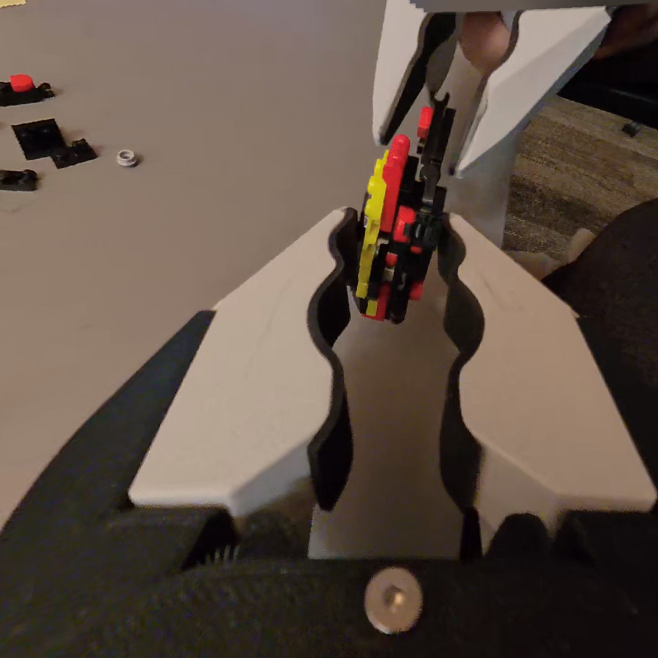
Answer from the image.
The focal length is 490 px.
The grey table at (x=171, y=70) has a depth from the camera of 26.2 cm.
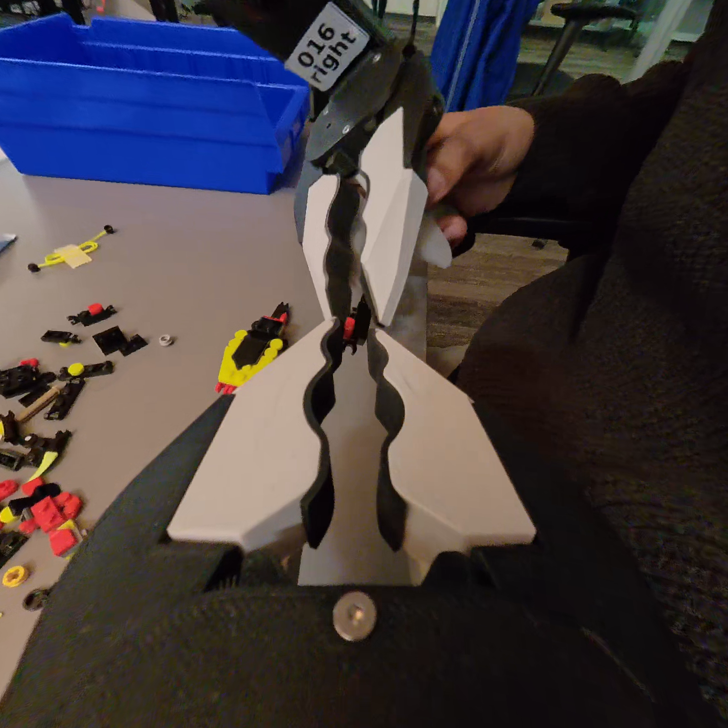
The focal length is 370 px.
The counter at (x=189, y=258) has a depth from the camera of 31.2 cm.
